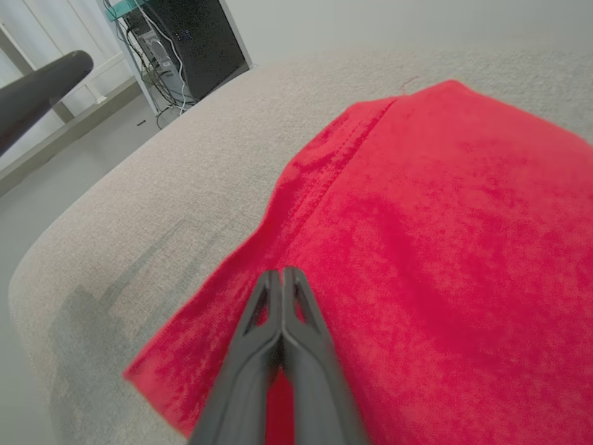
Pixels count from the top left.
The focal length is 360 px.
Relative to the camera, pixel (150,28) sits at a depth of 1488 millimetres.
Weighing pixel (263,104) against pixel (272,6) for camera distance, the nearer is pixel (263,104).
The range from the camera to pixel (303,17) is 830 millimetres.
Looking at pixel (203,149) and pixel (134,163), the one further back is pixel (134,163).
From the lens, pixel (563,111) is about 198 millimetres away.
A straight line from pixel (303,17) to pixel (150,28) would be 972 millimetres long.
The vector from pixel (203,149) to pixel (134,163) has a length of 133 millimetres.
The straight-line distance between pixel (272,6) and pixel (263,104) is 600 millimetres.
